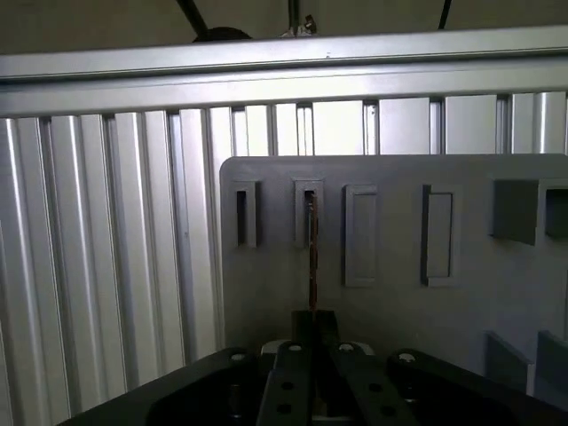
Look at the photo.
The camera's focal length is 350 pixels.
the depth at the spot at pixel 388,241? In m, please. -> 0.205 m
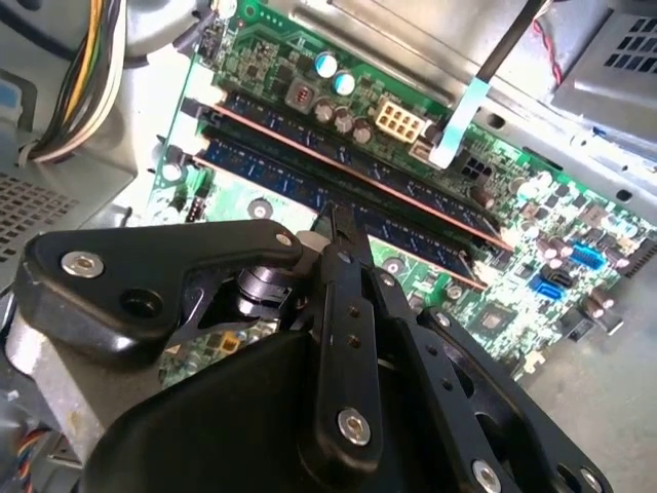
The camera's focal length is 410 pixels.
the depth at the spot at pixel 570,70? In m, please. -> 0.184 m
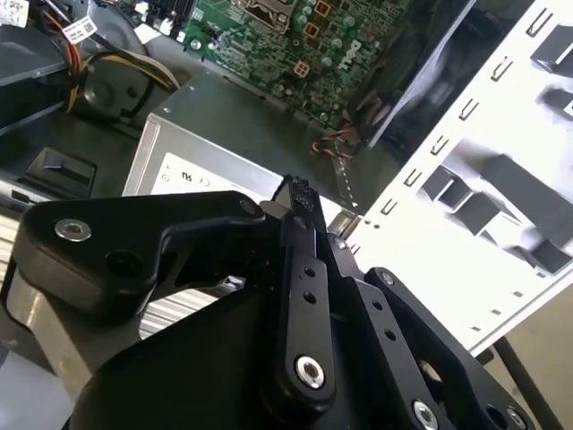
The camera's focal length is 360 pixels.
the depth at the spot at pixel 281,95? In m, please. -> 0.332 m
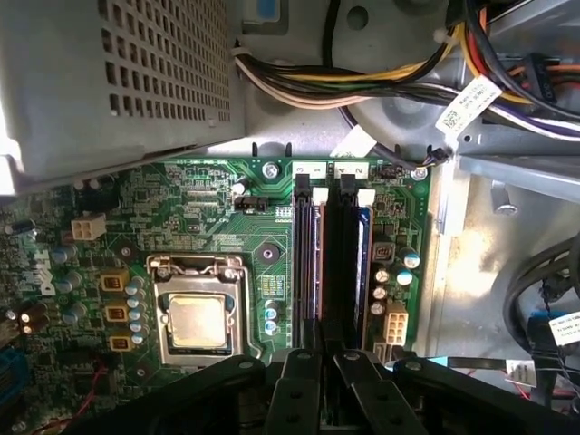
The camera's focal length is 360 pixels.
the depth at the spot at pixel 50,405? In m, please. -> 0.216 m
